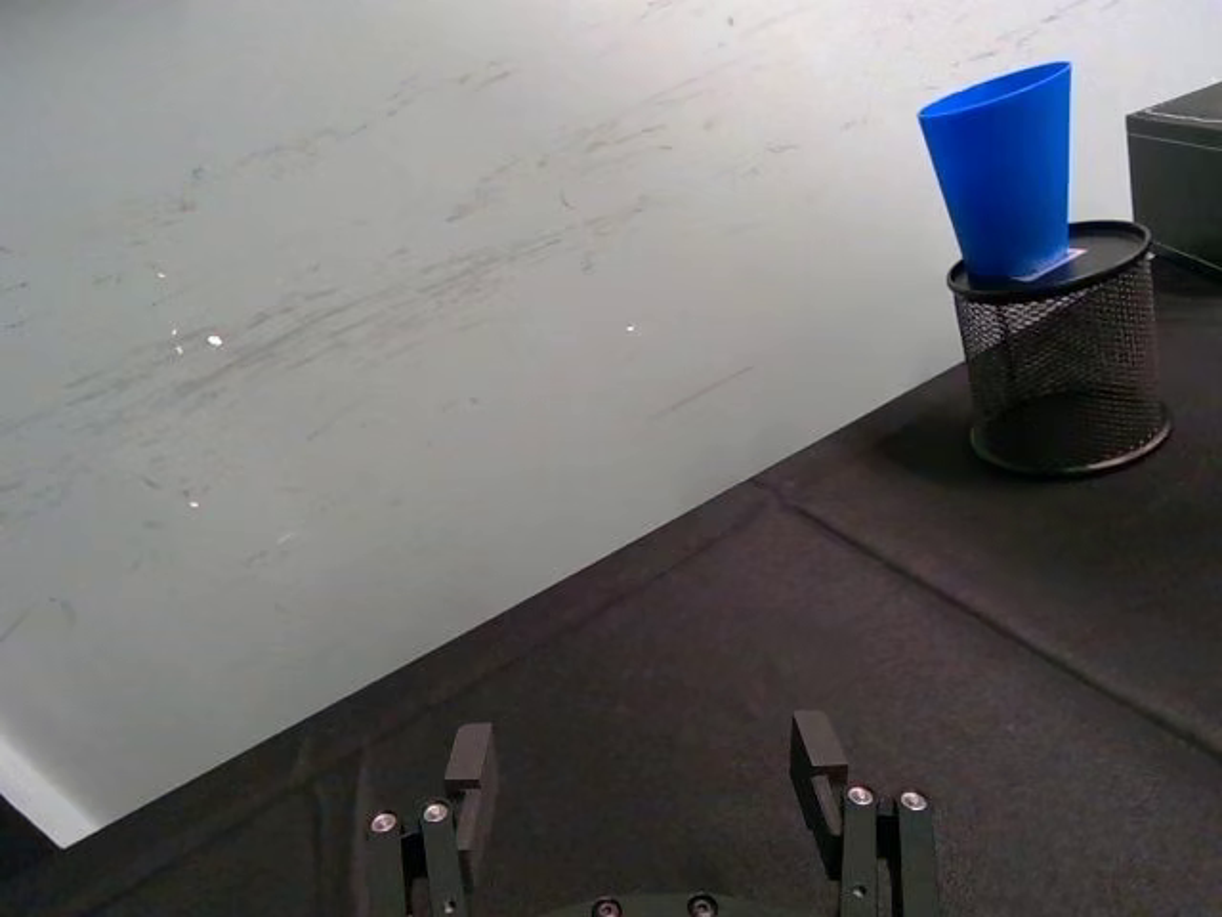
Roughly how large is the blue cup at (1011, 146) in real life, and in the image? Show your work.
Physical size ≈ 9.3 cm
Edge pixels: (991, 81), (1048, 265)
Size in pixels = √((1048 - 991)² + (265 - 81)²) = 193 px
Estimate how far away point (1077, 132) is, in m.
0.771
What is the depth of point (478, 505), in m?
0.699
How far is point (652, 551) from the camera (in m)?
0.434
